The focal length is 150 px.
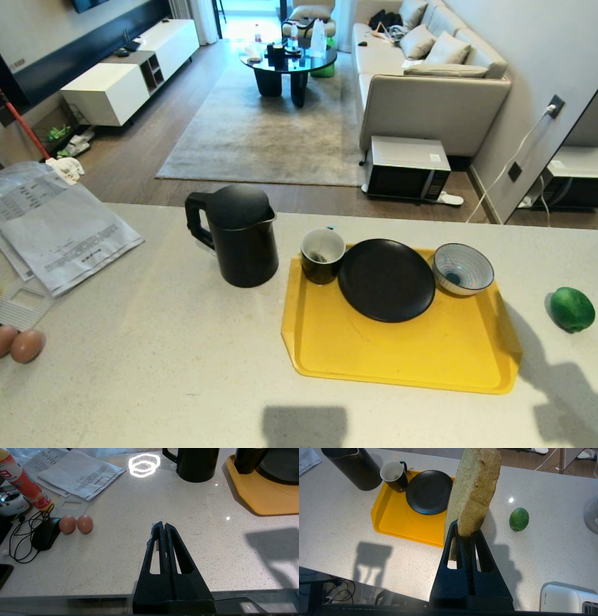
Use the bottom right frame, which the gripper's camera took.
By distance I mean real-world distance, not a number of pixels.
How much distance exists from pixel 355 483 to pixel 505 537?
64.6cm

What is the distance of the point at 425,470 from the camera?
0.671 meters

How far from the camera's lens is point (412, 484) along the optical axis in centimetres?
62.6

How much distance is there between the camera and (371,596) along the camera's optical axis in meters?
1.314

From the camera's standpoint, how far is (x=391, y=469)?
590 millimetres

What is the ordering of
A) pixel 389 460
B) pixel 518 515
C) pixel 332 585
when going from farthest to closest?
pixel 332 585, pixel 389 460, pixel 518 515

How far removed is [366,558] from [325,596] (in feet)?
3.955

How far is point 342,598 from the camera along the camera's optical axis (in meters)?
1.335

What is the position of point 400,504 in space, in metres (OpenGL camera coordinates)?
(-0.203, 0.117, -0.627)

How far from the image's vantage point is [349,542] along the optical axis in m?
0.594

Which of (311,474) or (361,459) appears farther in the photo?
(311,474)

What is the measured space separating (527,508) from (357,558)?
0.685 m

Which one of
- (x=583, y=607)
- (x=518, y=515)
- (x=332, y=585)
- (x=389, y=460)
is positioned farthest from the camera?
(x=332, y=585)

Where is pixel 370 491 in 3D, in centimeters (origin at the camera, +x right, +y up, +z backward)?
(-34.7, 18.2, -66.2)

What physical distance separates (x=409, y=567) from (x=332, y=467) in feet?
2.065

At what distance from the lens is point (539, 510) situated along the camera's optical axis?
0.580m

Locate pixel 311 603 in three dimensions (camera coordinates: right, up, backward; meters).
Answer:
(-1.173, -0.610, -1.275)

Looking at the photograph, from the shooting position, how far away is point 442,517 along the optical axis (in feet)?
1.959

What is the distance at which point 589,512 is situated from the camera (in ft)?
1.760

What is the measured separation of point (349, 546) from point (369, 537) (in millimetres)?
85

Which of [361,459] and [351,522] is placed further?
[351,522]

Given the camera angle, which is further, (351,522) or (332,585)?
(332,585)

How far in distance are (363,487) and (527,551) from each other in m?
0.706
